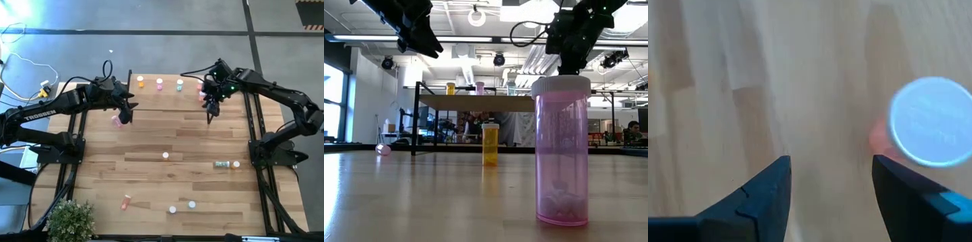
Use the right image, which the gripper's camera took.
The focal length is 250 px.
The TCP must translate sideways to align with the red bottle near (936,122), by 1.0 in to the right.
